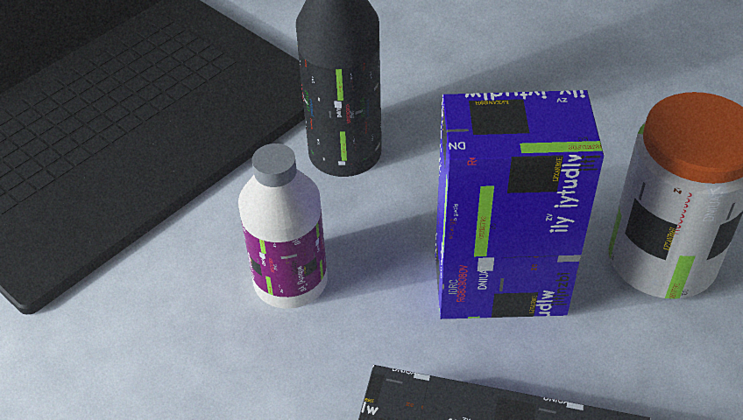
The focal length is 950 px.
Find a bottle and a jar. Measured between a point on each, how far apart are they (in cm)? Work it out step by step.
Bottle: at (283, 229), depth ≈ 67.0 cm
Jar: at (680, 196), depth ≈ 65.1 cm
Offset across the image ≈ 27.4 cm
Depth offset = 67.0 − 65.1 = 1.9 cm
Straight-line distance = √(offset across the image² + depth offset²) = √(27.4² + 1.9²) = 27.5 cm
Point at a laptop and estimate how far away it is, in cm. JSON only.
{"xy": [121, 126], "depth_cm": 86.3}
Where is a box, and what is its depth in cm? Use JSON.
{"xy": [513, 201], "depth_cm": 63.0}
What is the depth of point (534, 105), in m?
0.630
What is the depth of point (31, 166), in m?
0.831
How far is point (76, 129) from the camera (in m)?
0.862
